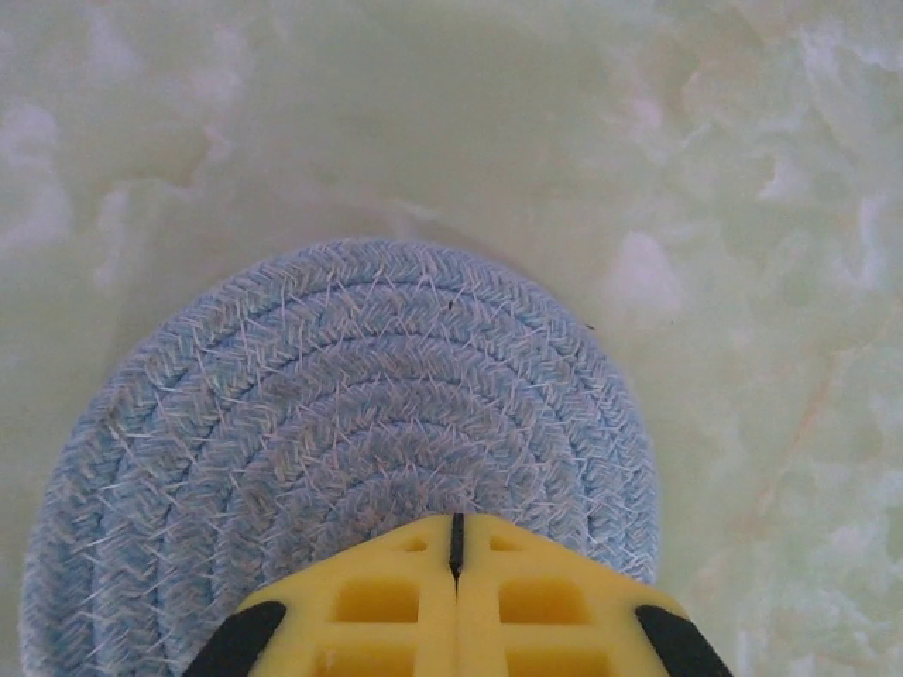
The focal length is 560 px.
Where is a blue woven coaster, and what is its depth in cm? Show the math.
Pixel: (359, 388)
Edge pixels: (45, 499), (622, 386)
Apparent size = √((622 − 45)² + (499 − 386)²) = 588 px
Actual size ≈ 10.0 cm
Depth = focal length × actual size / apparent size = 560 × 10.0 / 588 = 9.5 cm
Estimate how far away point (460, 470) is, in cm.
9.8
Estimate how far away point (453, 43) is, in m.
0.11
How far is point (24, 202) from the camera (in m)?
0.09
